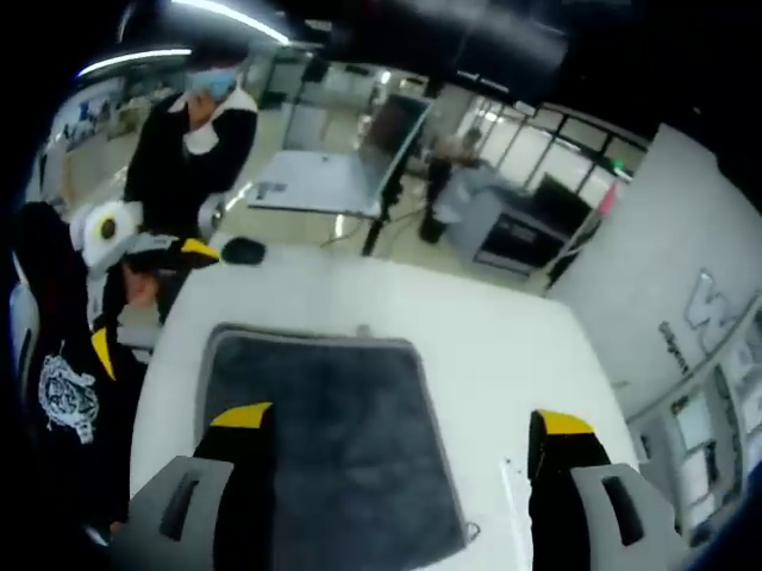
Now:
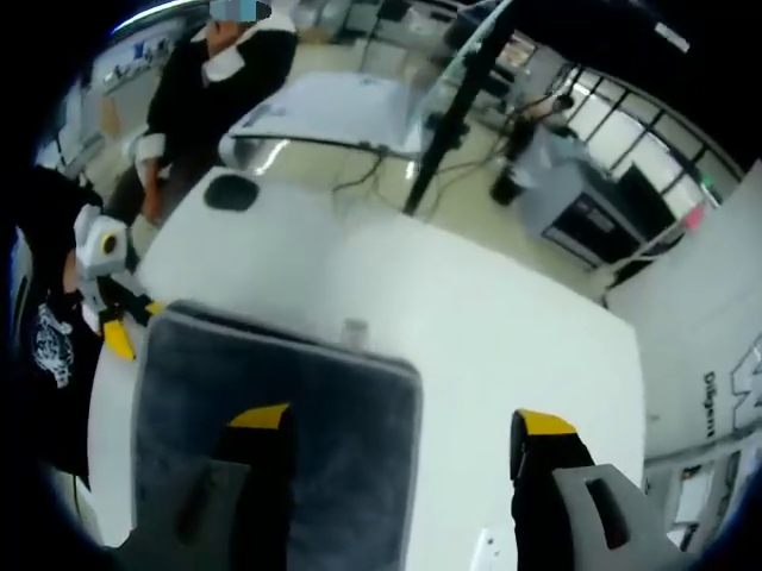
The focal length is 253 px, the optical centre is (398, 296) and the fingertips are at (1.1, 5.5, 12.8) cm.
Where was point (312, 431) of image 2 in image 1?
[353, 394]
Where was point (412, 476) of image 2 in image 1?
[433, 418]
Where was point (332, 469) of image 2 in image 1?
[376, 418]
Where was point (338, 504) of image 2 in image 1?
[388, 445]
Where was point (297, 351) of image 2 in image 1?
[326, 346]
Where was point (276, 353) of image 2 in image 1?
[312, 349]
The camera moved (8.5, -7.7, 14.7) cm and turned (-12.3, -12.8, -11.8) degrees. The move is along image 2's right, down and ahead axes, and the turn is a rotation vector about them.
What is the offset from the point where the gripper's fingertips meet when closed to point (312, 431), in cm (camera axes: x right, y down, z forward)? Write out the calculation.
In image 1: (353, 394)
Lens distortion: too large to triangulate
Depth ≈ 21.4 cm
Right of the camera ≈ -8.5 cm
Down from the camera ≈ 13.3 cm
Offset = (right, down, depth) - fingertips = (-8.5, 13.3, 21.4) - (1.1, 5.5, 12.8) = (-9.6, 7.8, 8.6) cm
If I closed now, would that point be between the fingertips? no
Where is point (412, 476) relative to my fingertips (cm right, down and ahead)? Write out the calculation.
In image 1: (433, 418)
Lens distortion: too large to triangulate
Depth ≈ 22.1 cm
Right of the camera ≈ 1.5 cm
Down from the camera ≈ 19.4 cm
Offset = (right, down, depth) - fingertips = (1.5, 19.4, 22.1) - (1.1, 5.5, 12.8) = (0.4, 13.9, 9.3) cm
If I closed now, would that point be between the fingertips? no
